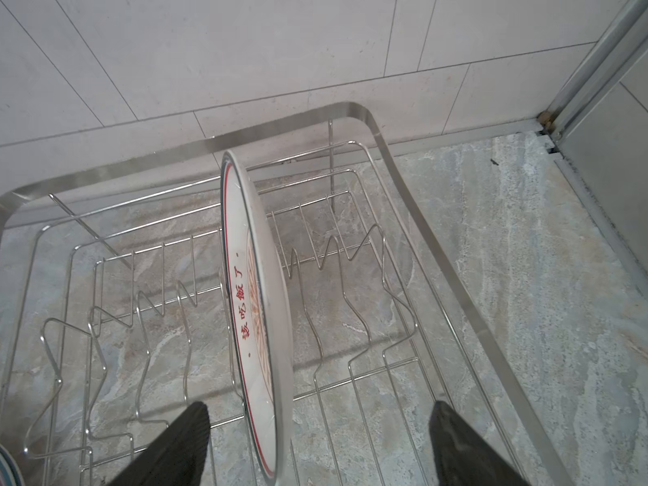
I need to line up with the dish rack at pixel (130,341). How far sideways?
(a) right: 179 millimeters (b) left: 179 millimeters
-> (b)
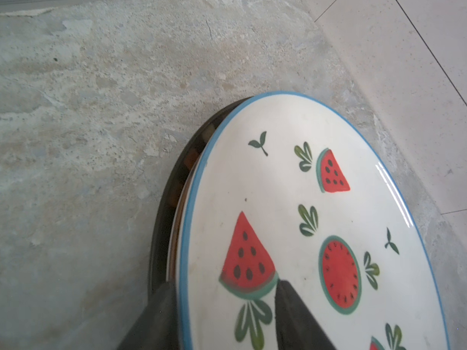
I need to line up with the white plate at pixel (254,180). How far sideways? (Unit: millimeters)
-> right: 18 millimeters
